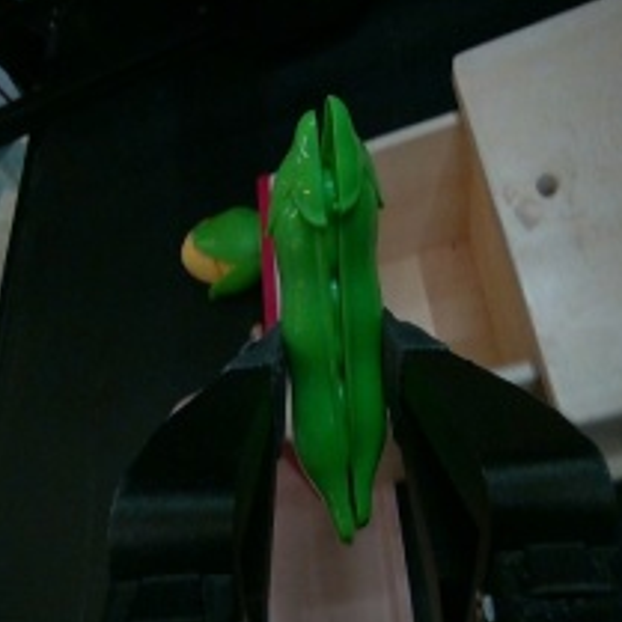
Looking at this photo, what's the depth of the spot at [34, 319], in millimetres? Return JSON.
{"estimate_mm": 404}
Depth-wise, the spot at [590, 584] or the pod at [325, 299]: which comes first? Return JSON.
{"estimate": "spot at [590, 584]"}
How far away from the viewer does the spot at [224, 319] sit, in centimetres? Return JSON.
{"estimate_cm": 35.2}
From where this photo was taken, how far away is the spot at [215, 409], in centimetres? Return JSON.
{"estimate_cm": 9.5}
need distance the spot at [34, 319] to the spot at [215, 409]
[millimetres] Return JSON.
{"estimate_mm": 380}
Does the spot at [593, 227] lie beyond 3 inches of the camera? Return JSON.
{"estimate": true}
